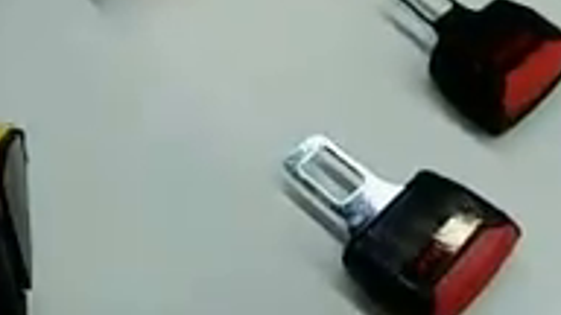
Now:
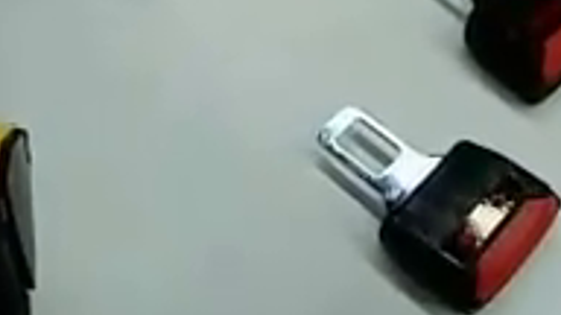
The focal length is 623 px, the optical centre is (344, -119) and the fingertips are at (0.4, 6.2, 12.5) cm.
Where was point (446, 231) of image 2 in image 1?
[406, 258]
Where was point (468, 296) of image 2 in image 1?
out of view
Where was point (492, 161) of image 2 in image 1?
[452, 191]
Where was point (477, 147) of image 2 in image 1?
[438, 176]
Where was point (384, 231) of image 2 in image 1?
[347, 257]
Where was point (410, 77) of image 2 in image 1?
[375, 108]
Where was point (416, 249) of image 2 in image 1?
[377, 274]
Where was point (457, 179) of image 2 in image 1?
[418, 207]
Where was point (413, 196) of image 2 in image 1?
[375, 223]
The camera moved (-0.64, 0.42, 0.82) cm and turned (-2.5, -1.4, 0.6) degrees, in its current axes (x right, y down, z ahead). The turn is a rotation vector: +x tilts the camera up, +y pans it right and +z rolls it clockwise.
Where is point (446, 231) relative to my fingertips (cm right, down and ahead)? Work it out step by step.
In image 1: (406, 258)
Lens distortion: too large to triangulate
Depth by eye ≈ 17.9 cm
Right of the camera ≈ 3.4 cm
Down from the camera ≈ 11.5 cm
Offset = (right, down, depth) - fingertips = (3.4, 11.5, 17.9) - (0.4, 6.2, 12.5) = (3.0, 5.3, 5.4) cm
Between the fingers? no
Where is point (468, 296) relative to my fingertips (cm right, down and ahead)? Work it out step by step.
In image 1: out of view, so can't triangulate
Depth by eye ≈ 17.0 cm
Right of the camera ≈ 4.1 cm
Down from the camera ≈ 13.7 cm
Offset = (right, down, depth) - fingertips = (4.1, 13.7, 17.0) - (0.4, 6.2, 12.5) = (3.7, 7.5, 4.5) cm
Between the fingers? no
